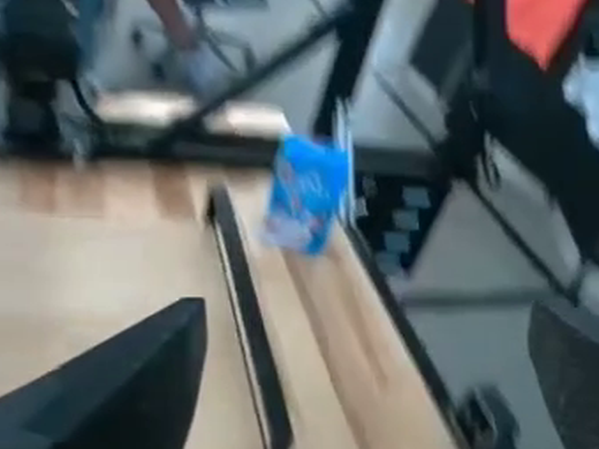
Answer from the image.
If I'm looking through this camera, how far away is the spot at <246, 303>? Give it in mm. 359
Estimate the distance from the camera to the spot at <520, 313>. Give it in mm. 2196
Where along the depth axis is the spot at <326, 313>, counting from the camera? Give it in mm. 596
